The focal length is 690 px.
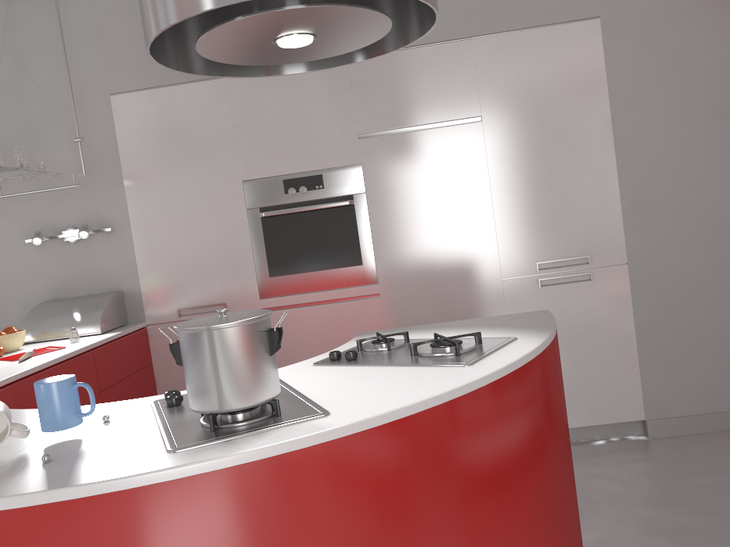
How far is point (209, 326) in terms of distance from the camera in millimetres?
1255

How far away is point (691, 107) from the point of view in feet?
10.7

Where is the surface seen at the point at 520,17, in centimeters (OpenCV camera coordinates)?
(74, -121, 328)

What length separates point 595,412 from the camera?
3407 millimetres

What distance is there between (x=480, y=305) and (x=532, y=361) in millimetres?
1787

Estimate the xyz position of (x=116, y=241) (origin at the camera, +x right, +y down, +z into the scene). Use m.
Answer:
(-1.26, -0.16, 3.50)

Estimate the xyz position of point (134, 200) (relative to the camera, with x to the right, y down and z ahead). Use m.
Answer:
(-1.16, -0.37, 3.47)

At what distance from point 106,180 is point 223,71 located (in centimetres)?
193

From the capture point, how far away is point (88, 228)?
3501 mm

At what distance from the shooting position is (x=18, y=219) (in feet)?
11.6

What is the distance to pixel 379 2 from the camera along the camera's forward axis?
5.80ft

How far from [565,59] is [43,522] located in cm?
298

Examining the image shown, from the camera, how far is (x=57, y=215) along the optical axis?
351cm

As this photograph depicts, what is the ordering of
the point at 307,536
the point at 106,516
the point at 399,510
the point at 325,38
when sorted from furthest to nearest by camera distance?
the point at 325,38 → the point at 399,510 → the point at 307,536 → the point at 106,516

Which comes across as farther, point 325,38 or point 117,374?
point 117,374

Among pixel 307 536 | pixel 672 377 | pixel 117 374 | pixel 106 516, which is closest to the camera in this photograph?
pixel 106 516

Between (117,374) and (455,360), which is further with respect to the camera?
(117,374)

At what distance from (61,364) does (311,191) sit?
4.58ft

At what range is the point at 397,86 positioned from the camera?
131 inches

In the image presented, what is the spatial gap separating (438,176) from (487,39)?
2.25ft

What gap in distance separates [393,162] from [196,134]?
98 cm

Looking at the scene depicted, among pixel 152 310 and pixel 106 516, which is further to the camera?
pixel 152 310

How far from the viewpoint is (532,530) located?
1560 mm
